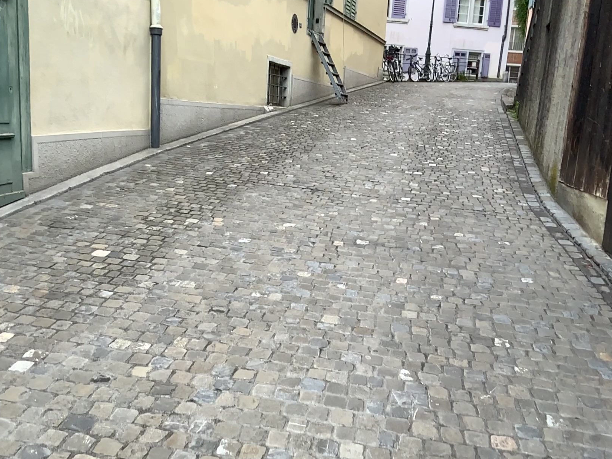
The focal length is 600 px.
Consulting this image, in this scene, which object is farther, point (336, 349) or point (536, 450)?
point (336, 349)

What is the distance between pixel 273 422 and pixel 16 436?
978mm

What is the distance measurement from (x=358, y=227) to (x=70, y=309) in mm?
2497

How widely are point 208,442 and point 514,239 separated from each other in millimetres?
3523

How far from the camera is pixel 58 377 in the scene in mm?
2626

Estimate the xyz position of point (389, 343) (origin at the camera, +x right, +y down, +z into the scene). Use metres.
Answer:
(0.44, 0.60, 3.16)

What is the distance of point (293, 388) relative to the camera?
2.69 m

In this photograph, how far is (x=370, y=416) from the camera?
2.53 meters

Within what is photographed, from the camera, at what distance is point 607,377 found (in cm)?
297

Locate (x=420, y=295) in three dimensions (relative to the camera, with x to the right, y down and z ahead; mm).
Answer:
(724, 416, 3800)

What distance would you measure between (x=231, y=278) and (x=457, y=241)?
77.5 inches

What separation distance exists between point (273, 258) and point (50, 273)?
4.79 feet

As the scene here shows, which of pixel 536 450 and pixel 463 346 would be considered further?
pixel 463 346

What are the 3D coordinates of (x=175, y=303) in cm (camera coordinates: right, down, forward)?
(-75, 43, 343)

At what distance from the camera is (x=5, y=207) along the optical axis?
4.90 meters

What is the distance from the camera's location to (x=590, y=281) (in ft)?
14.0

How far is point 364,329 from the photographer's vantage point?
3.30 m

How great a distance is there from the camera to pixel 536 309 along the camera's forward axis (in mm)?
3720

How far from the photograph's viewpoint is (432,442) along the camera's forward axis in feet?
7.87

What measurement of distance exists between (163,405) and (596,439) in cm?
179
